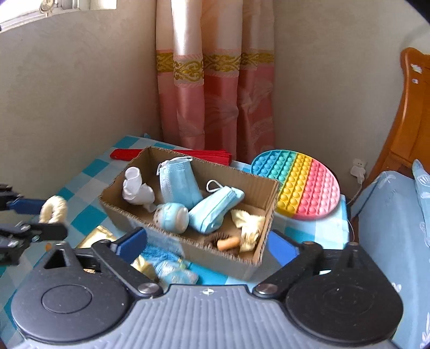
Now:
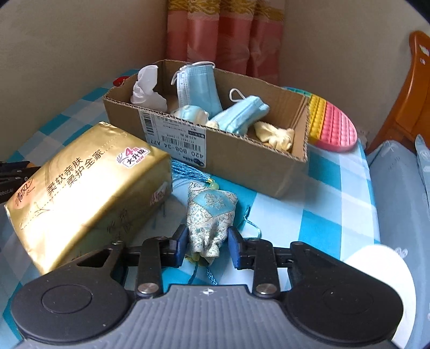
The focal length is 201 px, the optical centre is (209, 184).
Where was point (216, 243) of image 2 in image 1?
hidden
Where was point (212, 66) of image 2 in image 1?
[190, 160]
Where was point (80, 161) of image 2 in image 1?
hidden
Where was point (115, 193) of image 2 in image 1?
hidden
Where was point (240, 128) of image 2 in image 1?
[215, 220]
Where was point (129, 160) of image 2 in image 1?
hidden
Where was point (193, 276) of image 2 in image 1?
hidden
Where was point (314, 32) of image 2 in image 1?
[304, 69]
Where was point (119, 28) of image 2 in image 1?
[110, 98]
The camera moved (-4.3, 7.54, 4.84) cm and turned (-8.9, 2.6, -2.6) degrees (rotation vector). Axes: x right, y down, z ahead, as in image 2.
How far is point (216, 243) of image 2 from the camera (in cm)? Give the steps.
Match in image 1: hidden, so can't triangulate
Depth by eye ≈ 12.8 cm
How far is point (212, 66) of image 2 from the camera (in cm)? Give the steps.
Match in image 1: (190, 160)
Lens distortion: too large to triangulate
Depth by eye ≈ 23.0 cm
